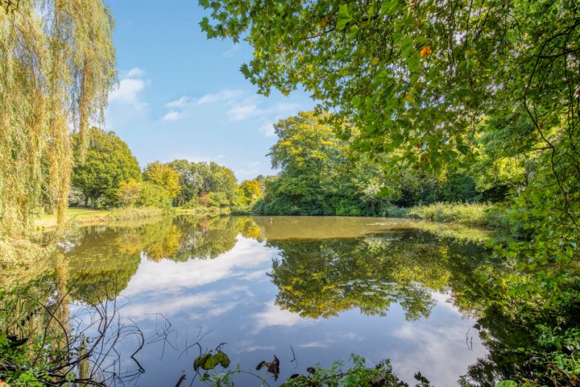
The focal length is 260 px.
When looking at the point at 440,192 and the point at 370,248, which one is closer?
the point at 370,248

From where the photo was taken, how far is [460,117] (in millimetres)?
2441

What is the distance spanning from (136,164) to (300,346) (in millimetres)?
41974

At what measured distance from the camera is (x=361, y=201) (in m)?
25.9

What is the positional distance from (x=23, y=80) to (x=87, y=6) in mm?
2467

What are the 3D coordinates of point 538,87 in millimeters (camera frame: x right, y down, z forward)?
(2284, -974, 2391)

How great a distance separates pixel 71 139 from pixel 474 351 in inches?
358

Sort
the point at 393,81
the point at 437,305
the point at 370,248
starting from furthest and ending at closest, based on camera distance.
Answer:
the point at 370,248 > the point at 437,305 > the point at 393,81

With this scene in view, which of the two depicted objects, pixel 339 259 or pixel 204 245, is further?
pixel 204 245

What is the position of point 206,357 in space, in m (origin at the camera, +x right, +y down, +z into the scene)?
(-1.05, 2.06, 3.28)

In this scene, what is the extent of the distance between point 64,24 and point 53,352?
695 cm

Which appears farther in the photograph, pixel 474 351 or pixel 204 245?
pixel 204 245

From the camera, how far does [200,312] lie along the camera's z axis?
15.7 ft

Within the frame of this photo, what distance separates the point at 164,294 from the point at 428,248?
8.39 meters

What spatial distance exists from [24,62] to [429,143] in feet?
25.4

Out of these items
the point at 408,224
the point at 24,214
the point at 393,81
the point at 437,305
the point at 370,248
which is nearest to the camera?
the point at 393,81

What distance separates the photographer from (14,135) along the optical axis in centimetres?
528

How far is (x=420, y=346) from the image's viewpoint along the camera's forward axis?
3.54m

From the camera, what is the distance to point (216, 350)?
355 centimetres

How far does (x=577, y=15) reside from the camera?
2.79m

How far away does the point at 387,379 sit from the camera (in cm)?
270

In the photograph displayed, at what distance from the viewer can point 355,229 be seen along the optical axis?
15.3 metres

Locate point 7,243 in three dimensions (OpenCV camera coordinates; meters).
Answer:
(-6.16, 1.10, 5.68)
